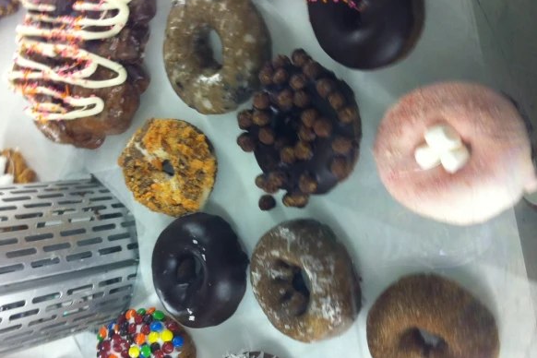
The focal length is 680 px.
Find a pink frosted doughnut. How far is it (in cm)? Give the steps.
Pixel: (483, 139)
Edge pixels: (377, 134), (536, 174)
Apparent size = sqrt((536 - 377)^2 + (174 - 134)^2) = 164 px
True size: about 8.6 cm
Distance from the camera = focal length * true size / apparent size = 680 * 8.6 / 164 = 35.7 cm
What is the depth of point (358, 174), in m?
0.430
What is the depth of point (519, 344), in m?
0.367
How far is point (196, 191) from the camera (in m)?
0.492
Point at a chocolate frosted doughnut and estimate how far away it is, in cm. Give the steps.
Pixel: (302, 129)
Edge pixels: (300, 207), (302, 50)
Apparent size = sqrt((302 - 300)^2 + (207 - 50)^2) = 157 px
True size: about 9.8 cm
Distance from the camera = focal length * true size / apparent size = 680 * 9.8 / 157 = 42.4 cm
